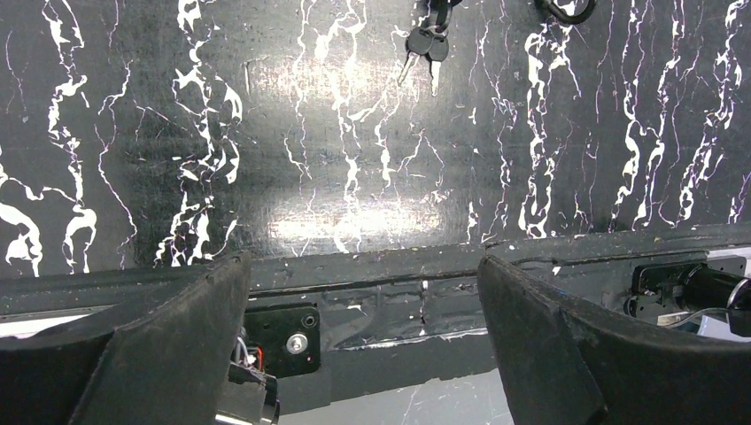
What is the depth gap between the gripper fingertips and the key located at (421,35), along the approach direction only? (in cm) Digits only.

27

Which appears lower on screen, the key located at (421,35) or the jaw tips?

the jaw tips

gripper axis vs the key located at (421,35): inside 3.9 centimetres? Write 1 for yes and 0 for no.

0

